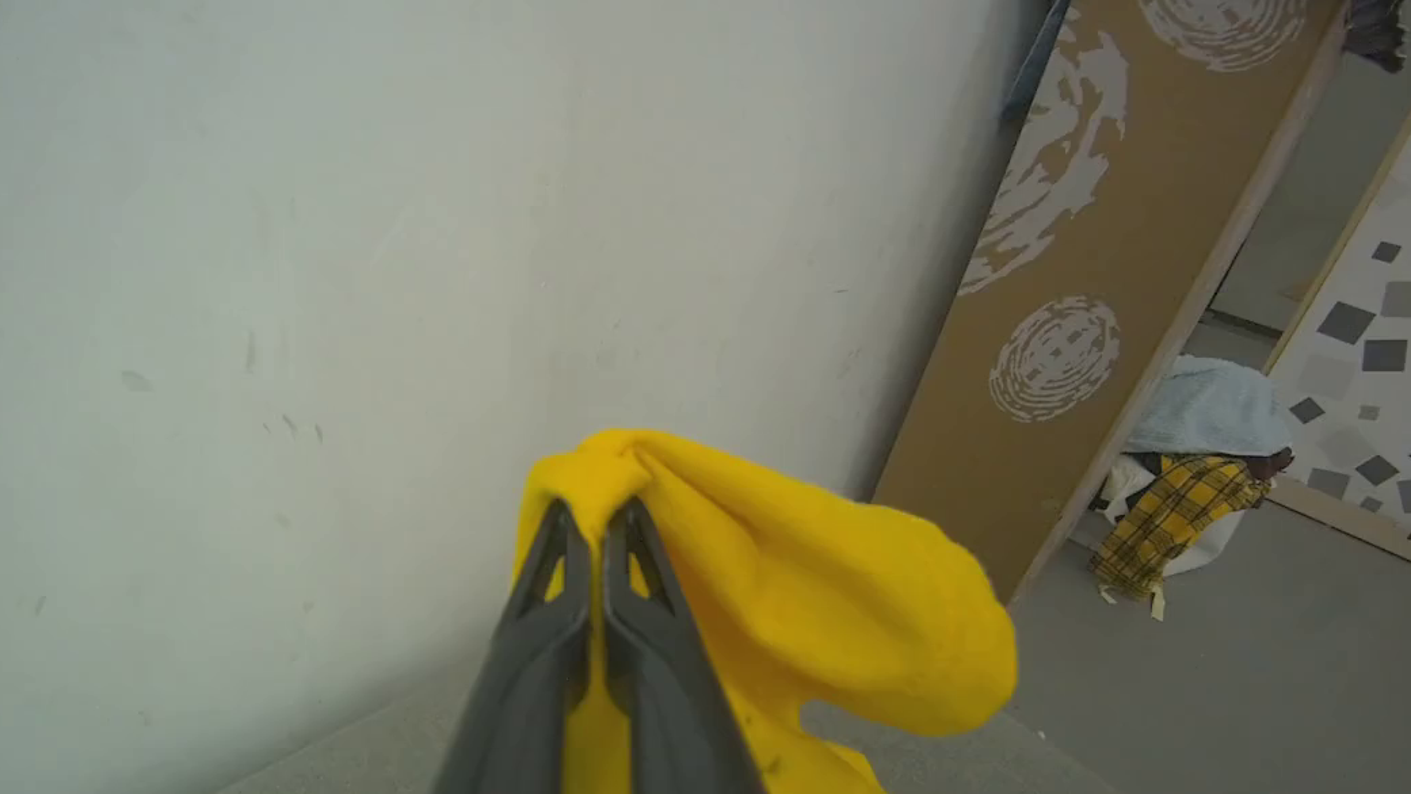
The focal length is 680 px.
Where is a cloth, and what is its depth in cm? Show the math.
Location: (1201, 489)
Opposite edges: (1099, 581), (1235, 459)
Size in pixels = sqrt((1235 - 1099)^2 + (581 - 459)^2) = 183 px
Physical size ≈ 32.3 cm
Depth = focal length * physical size / size in pixels = 680 * 32.3 / 183 = 120.0 cm
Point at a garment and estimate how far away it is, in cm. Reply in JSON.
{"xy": [1213, 415], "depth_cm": 115.3}
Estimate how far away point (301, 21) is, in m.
0.356
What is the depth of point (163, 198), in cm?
35.2
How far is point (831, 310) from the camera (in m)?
0.832
